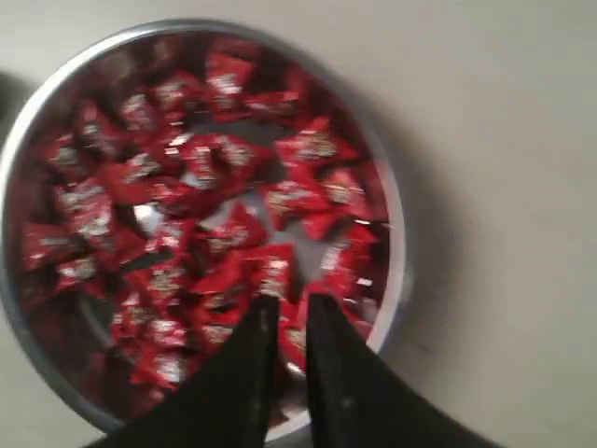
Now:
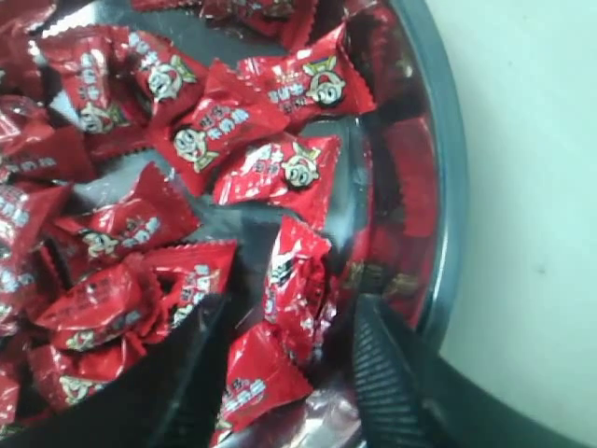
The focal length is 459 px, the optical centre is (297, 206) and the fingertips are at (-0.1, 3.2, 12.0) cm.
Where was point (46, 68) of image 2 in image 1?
[179, 160]
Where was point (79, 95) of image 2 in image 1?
[197, 170]
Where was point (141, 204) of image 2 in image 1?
[235, 224]
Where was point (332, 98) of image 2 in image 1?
[330, 153]
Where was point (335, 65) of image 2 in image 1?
[328, 136]
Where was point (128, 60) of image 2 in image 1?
[220, 149]
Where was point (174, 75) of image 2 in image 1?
[244, 154]
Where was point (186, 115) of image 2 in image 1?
[253, 174]
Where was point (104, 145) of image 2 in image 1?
[212, 196]
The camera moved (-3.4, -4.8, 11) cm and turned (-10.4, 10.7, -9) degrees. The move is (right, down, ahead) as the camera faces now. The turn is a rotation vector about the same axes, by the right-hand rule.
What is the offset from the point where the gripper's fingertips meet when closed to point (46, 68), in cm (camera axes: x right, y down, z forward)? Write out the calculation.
Match in image 1: (179, 160)
Lens distortion: small
With the camera's turn undone = (179, 160) rotated by (10.4, -10.7, 9) degrees = (92, 40)
Shift in x = 92 − 46 = 46 px
Pixels from centre = 92 − 297 = -205 px
Depth = (focal length × move right − pixels from centre × move ahead) ÷ shift = (459 × (-3.4) − (-205) × 11) ÷ 46 = (-1560.6 − (-2255)) ÷ 46 = 694.4 ÷ 46 = 15.1 cm
Right of the camera = (x − centre x) × depth ÷ focal length = (46 − 297) × 15.1 ÷ 459 = -8.3 cm
Down from the camera = (y − centre y) × depth ÷ focal length = (68 − 206) × 15.1 ÷ 459 = -4.5 cm
From the fingertips = (right, down, depth) − fingertips = (-8.3, -4.5, 15.1) − (-0.1, 3.2, 12.0) = (-8.2, -7.7, 3.1) cm
Would the fingertips close on that exact spot? no
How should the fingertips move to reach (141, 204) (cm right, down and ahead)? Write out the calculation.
Match in image 1: (235, 224)
Lens distortion: small
With the camera's turn undone = (235, 224) rotated by (10.4, -10.7, 9) degrees = (148, 122)
Shift in y = 122 − 204 = -82 px
Pixels from centre = 122 − 206 = -84 px
Depth = (focal length × move down − pixels from centre × move ahead) ÷ shift = (459 × (-4.8) − (-84) × 11) ÷ (-82) = (-2203.2 − (-924)) ÷ (-82) = -1279.2 ÷ (-82) = 15.6 cm
Right of the camera = (x − centre x) × depth ÷ focal length = (141 − 297) × 15.6 ÷ 459 = -5.3 cm
Down from the camera = (y − centre y) × depth ÷ focal length = (204 − 206) × 15.6 ÷ 459 = -0.1 cm
From the fingertips = (right, down, depth) − fingertips = (-5.3, -0.1, 15.6) − (-0.1, 3.2, 12.0) = (-5.2, -3.3, 3.6) cm
Would the fingertips close on that exact spot? no
